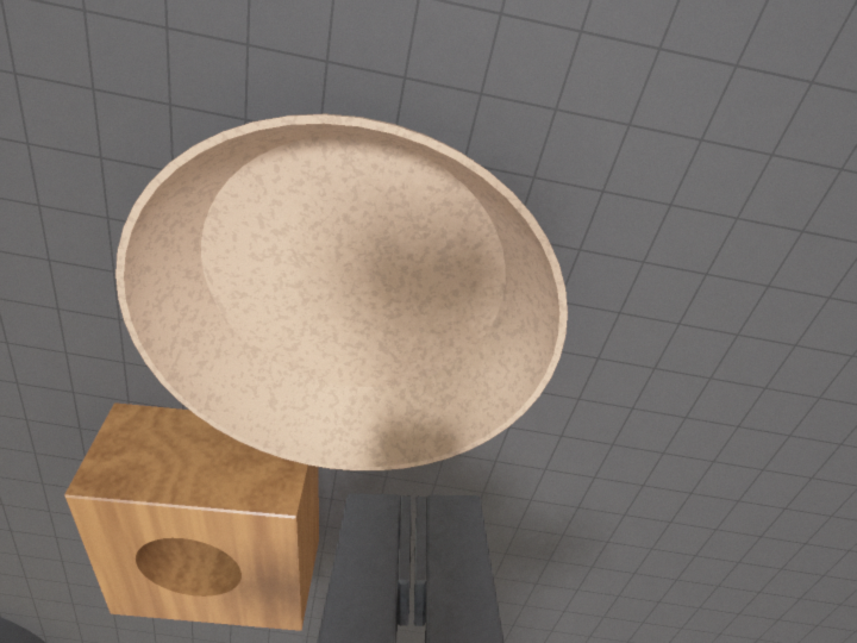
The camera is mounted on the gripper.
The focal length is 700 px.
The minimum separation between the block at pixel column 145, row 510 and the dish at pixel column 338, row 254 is 0.008m.
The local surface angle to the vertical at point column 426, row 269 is 90°.
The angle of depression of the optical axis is 51°.
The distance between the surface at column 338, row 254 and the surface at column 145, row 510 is 0.089m.
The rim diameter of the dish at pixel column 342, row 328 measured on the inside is 0.100m.
